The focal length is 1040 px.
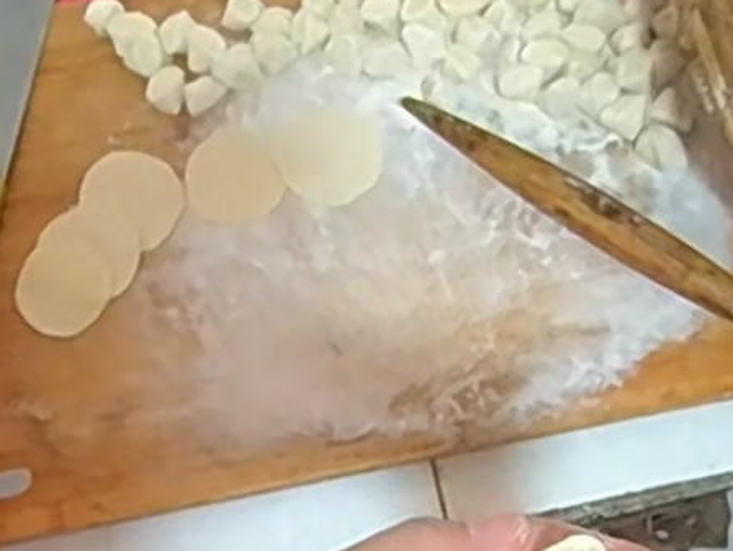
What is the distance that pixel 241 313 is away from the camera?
67.0 cm

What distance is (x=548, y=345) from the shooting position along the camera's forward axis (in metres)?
0.67

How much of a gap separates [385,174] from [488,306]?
0.11 metres

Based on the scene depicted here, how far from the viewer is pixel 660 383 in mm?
652

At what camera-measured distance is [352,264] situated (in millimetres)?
685

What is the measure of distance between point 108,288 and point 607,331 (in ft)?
1.06

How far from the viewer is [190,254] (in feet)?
2.24

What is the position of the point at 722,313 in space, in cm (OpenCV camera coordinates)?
(22.3, 2.4, 65.4)

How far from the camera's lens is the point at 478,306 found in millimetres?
677

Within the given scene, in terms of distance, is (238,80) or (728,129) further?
(238,80)

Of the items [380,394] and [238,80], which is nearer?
[380,394]

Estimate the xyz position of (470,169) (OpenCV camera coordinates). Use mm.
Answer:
(70, -70, 706)

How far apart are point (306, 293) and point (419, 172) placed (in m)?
0.11

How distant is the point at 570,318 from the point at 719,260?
0.356 ft

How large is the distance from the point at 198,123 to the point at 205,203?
0.193 ft

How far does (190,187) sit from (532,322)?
24.3 centimetres

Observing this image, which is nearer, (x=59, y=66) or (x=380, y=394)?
(x=380, y=394)

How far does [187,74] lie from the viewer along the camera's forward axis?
0.72 metres

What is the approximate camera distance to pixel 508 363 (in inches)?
26.10

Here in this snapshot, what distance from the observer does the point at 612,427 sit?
680mm

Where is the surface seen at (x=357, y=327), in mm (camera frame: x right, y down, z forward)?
(-6, 34, 669)
